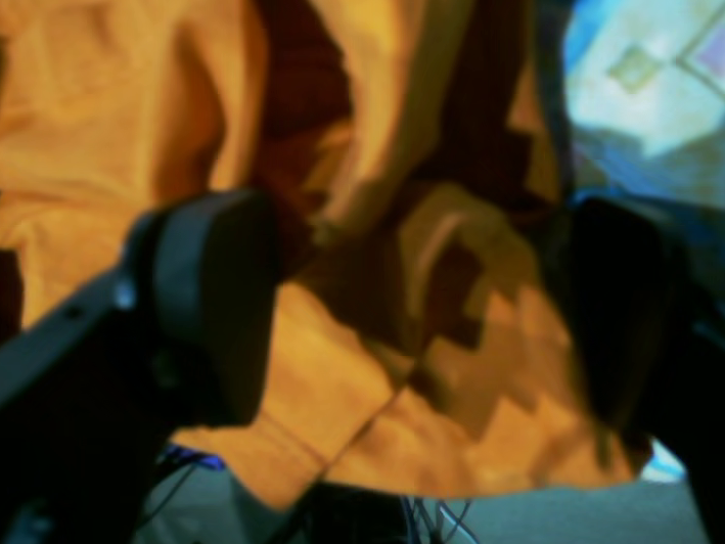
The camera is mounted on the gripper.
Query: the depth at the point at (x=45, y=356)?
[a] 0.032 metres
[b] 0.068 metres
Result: b
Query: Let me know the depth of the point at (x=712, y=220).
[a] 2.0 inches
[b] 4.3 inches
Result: b
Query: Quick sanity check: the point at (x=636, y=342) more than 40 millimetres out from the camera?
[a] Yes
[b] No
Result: a
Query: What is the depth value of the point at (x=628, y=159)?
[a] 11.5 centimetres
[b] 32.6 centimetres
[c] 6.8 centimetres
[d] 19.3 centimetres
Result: a
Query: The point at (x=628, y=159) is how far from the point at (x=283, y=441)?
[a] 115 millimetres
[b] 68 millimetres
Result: a
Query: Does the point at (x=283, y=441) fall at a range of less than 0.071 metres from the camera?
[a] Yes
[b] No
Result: b
